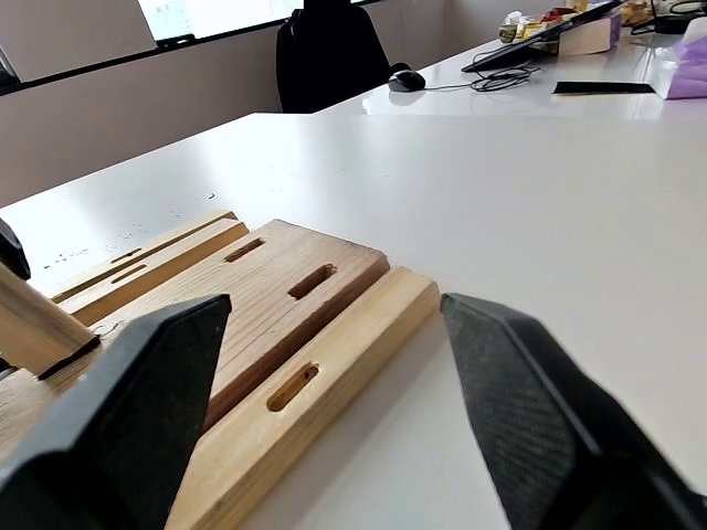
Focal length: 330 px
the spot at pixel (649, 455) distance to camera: 4.5 centimeters
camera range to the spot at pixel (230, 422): 15.6 centimeters
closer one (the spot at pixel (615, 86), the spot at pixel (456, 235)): the spot at pixel (456, 235)
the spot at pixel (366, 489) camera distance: 13.9 centimeters
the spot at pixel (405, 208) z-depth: 32.7 centimeters
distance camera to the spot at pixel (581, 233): 24.2 centimeters
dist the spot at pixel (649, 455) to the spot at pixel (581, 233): 24.3 centimeters
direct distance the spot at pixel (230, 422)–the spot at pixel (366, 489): 6.7 centimeters
